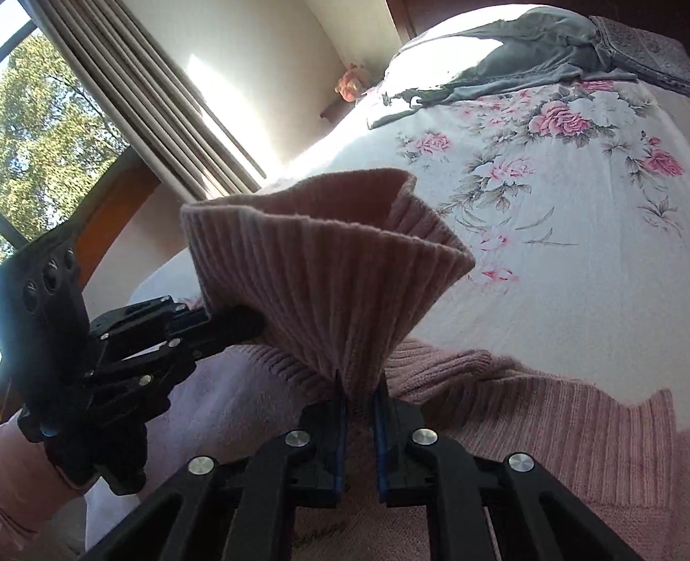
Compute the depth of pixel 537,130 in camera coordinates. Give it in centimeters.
51.2
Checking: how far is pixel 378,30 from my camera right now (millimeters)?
1294
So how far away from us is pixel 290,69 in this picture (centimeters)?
139.6
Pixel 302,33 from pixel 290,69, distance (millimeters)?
279
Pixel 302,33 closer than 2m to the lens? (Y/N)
Y
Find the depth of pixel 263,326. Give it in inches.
6.3
